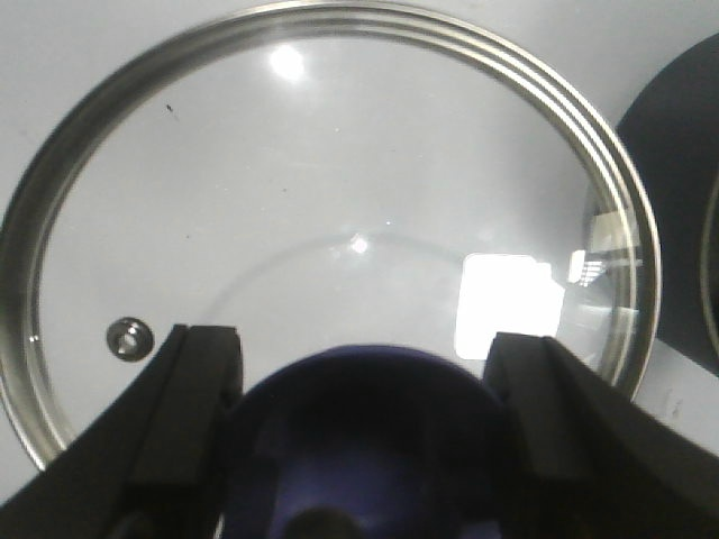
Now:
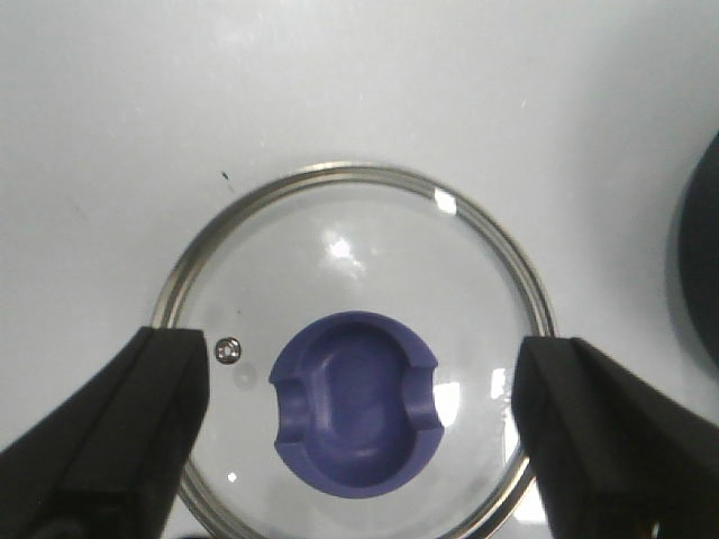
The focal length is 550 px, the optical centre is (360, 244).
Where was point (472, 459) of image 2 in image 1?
hidden
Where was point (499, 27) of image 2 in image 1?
out of view
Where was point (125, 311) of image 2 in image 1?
[73, 240]
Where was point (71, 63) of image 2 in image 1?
out of view
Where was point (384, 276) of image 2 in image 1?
[319, 212]
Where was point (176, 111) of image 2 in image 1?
[108, 42]
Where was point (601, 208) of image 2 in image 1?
[525, 151]
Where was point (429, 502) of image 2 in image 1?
hidden
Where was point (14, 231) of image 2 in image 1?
out of view
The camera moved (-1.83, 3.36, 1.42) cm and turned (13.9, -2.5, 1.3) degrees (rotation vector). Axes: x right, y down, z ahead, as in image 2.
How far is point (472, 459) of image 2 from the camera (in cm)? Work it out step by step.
Match in image 1: hidden, so can't triangulate
Estimated depth ≈ 24.2 cm
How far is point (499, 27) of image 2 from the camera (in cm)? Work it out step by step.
Match in image 1: out of view, so can't triangulate
Estimated depth ≈ 24.4 cm
